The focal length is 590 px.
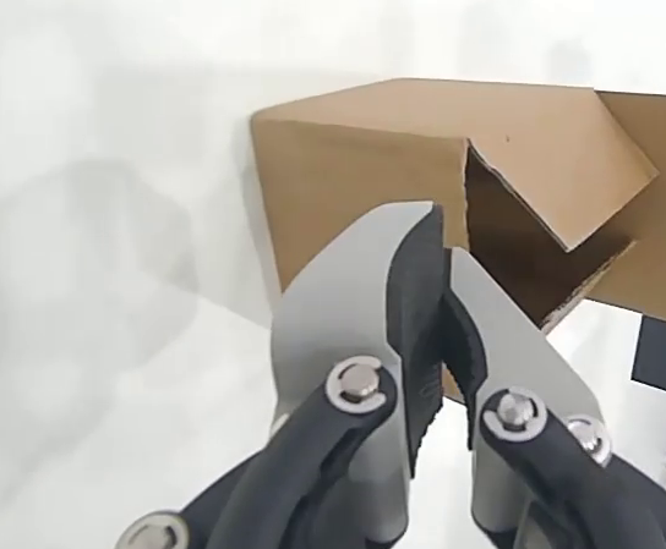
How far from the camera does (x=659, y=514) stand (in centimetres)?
7.0

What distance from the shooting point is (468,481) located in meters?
0.363

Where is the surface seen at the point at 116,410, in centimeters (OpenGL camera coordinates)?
(-6.1, -3.9, -17.8)

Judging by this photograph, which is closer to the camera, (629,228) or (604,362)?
(629,228)

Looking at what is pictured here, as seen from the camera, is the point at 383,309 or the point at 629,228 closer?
the point at 383,309

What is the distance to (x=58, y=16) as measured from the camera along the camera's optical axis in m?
0.145

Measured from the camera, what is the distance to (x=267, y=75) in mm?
191

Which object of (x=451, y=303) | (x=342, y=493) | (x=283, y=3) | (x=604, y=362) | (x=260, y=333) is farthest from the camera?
(x=604, y=362)

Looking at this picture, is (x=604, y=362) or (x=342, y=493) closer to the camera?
(x=342, y=493)

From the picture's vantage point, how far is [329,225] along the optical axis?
0.179m

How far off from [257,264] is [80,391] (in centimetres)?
6.5

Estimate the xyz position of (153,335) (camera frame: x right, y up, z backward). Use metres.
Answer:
(-0.052, -0.018, -0.181)

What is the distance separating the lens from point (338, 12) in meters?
0.205

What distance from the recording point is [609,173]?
0.162 m

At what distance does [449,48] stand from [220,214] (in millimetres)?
137

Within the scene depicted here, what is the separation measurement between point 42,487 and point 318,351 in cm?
11.6

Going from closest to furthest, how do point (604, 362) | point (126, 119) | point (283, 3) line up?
point (126, 119) → point (283, 3) → point (604, 362)

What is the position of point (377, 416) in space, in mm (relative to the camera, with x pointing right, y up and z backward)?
(6, -19, -79)

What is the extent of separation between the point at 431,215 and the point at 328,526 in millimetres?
56

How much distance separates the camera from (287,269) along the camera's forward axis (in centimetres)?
20.5

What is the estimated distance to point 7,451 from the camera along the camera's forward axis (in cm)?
15.8

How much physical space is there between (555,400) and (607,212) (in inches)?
3.31
